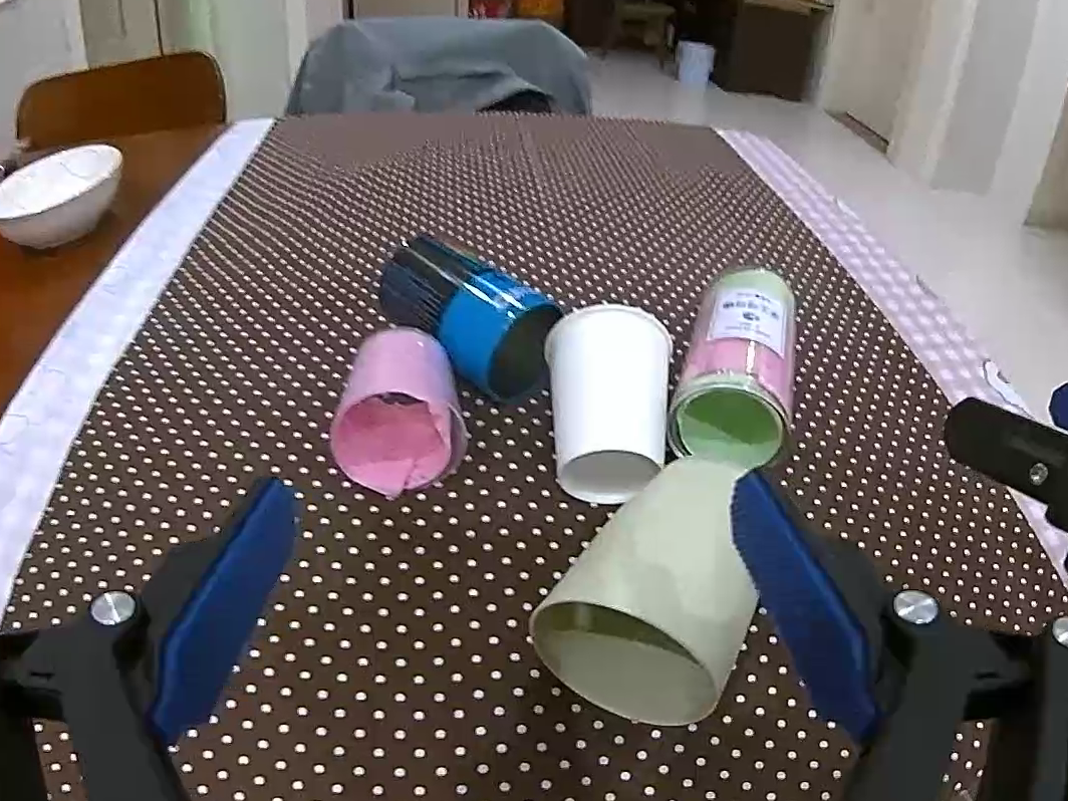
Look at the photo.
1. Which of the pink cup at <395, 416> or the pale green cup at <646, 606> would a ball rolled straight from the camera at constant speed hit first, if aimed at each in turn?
the pale green cup
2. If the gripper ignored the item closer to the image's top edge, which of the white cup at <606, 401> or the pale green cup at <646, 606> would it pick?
the pale green cup
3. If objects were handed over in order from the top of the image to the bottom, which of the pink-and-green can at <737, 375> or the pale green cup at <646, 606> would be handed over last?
the pale green cup
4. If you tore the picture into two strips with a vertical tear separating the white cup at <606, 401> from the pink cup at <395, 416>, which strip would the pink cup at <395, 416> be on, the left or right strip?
left
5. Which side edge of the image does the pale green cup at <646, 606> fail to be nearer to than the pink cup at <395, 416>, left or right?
left
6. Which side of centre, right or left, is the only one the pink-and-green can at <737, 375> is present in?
right
